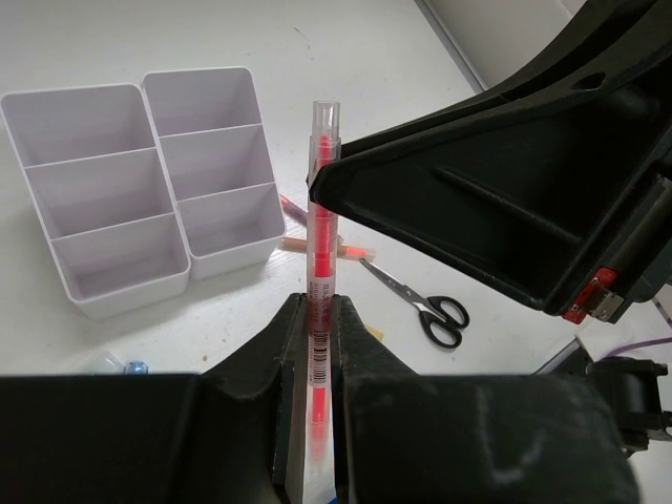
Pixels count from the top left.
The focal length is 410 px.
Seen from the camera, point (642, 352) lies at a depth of 607 millimetres.
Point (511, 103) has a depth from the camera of 117 millimetres.
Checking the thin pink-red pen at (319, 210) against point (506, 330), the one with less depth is the thin pink-red pen at (319, 210).
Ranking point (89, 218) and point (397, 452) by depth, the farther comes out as point (89, 218).
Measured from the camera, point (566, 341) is 568 millimetres away.
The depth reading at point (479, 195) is 122 millimetres.
